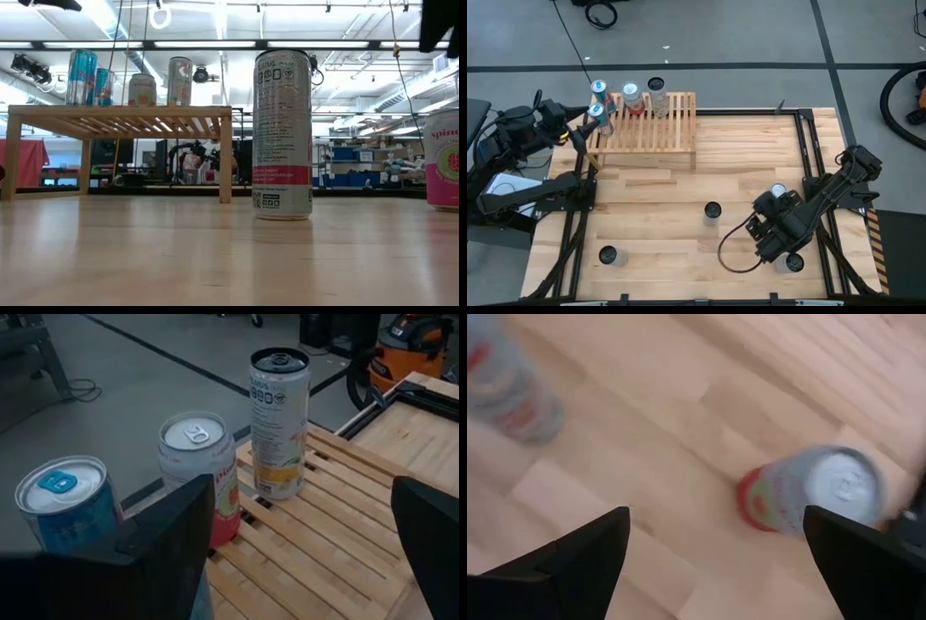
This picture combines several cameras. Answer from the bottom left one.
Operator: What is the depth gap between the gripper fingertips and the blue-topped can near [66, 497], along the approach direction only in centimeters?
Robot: 9 cm.
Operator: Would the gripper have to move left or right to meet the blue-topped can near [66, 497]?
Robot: Left.
